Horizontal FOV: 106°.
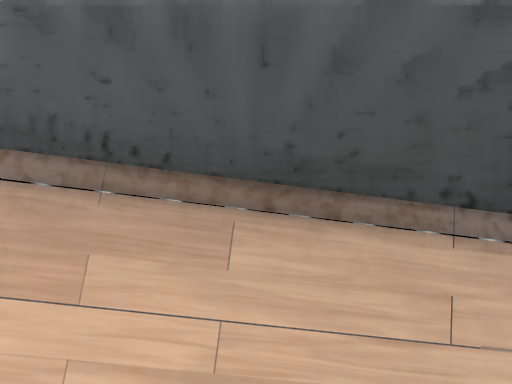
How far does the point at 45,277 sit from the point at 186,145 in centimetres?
57.4

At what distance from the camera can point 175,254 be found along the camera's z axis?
515 mm

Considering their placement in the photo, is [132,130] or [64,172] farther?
[64,172]

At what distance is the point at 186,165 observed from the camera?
43.2 centimetres

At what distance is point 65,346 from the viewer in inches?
19.08

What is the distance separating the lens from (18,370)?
0.476 meters

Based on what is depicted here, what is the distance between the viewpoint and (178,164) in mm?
432

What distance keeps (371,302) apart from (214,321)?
428mm

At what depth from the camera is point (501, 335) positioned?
0.532m

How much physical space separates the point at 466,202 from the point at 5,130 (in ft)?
3.102

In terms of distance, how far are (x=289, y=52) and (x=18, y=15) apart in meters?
0.134

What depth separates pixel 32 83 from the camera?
0.515 feet

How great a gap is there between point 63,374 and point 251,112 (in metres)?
0.776

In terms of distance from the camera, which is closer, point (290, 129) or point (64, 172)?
point (290, 129)

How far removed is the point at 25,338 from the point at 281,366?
653mm

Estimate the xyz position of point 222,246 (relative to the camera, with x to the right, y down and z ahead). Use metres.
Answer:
(-0.091, 0.148, 0.522)

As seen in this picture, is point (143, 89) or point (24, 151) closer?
point (143, 89)

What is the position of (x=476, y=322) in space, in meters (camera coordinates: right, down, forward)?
(0.612, 0.362, 0.533)

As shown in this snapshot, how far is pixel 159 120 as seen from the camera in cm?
20.0

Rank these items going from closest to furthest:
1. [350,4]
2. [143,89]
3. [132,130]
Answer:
[350,4], [143,89], [132,130]

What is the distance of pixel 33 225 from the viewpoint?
50.7 cm

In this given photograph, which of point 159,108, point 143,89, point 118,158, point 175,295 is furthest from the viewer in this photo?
point 175,295

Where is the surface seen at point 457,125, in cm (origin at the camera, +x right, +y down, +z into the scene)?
(14.9, -4.9, 14.2)
